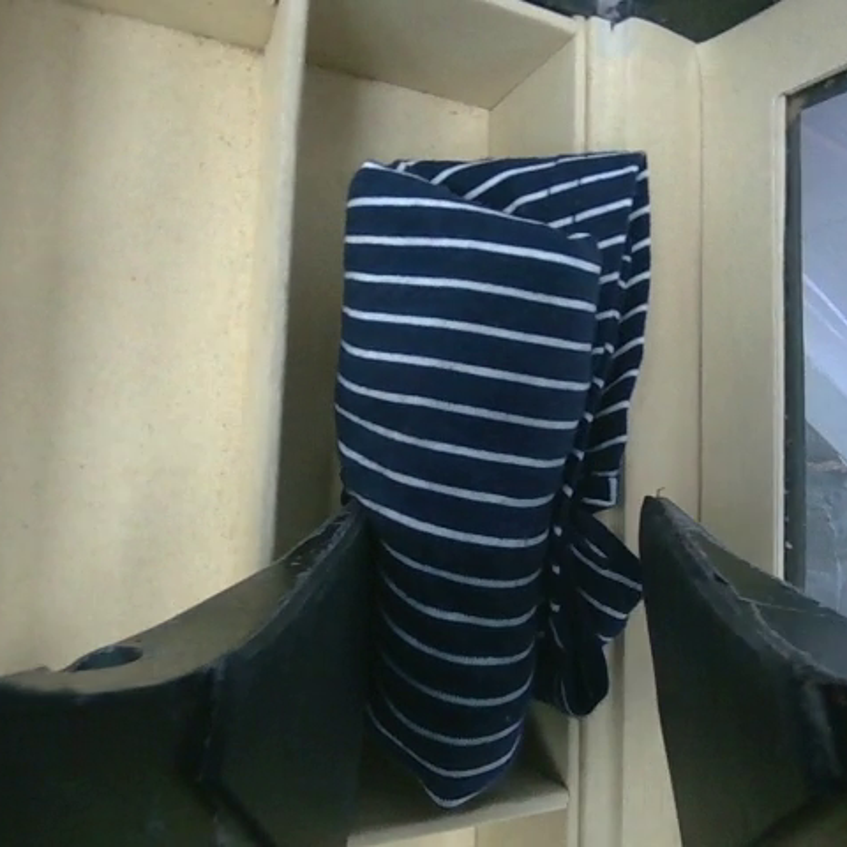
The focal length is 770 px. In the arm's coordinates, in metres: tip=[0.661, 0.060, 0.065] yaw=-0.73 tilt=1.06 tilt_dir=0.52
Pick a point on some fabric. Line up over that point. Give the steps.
Fabric: at (494, 292)
Going straight down, the gripper lands at: (512, 511)
Error right in the picture ≈ -0.019 m
Error up in the picture ≈ 0.035 m
Picture right, in the arm's axes = (cos(yaw), sin(yaw)) = (cos(-0.73), sin(-0.73)) = (0.745, -0.667)
Picture up, in the arm's axes = (-sin(yaw), cos(yaw)) = (0.667, 0.745)
Move = error right × picture right + error up × picture up = -0.019 × (0.745, -0.667) + 0.035 × (0.667, 0.745) = (0.009, 0.039) m
New position = tip + move = (0.661, 0.060) + (0.009, 0.039) = (0.670, 0.099) m
Length of the move = √(0.009² + 0.039²) = 0.040 m
Lined up before moving (within 0.02 m)? 0.040 ≥ 0.02, so no
